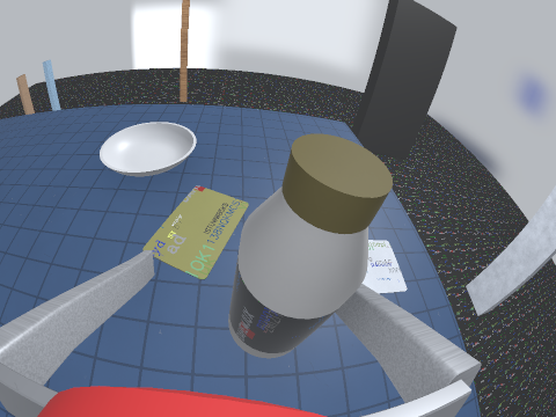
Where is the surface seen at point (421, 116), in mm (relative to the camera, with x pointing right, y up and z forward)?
(1499, 924, 2151)

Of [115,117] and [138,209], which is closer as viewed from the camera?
[138,209]

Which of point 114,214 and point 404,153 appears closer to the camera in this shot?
point 114,214

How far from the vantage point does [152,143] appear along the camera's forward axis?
0.255m

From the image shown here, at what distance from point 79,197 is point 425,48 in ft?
8.438

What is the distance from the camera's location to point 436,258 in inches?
58.96

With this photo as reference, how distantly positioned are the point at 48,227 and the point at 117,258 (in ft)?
0.277

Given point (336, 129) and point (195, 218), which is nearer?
point (195, 218)

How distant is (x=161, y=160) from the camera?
23.5cm

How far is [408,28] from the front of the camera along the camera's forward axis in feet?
5.007

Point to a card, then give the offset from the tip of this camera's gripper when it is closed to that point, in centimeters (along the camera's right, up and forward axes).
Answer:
(197,232), offset (-3.2, 1.9, 3.1)

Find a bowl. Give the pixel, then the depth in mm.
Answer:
(147, 148), 246 mm

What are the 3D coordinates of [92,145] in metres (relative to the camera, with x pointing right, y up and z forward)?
(-0.230, 0.081, 0.241)

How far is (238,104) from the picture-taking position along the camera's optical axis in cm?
266.6

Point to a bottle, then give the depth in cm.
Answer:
(306,244), 6.7 cm

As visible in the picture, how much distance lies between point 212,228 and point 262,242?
124 millimetres

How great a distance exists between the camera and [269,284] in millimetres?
74

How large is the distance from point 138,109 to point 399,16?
2207 mm

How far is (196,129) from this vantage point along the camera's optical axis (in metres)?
0.303

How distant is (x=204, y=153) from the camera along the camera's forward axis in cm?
26.4
